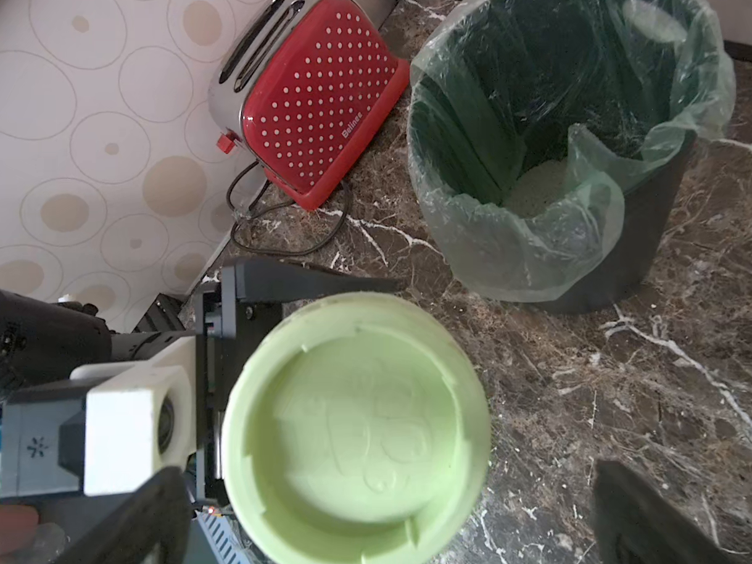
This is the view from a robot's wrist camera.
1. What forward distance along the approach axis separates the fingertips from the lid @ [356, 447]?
2.3 centimeters
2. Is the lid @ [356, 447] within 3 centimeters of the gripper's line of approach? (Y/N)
Y
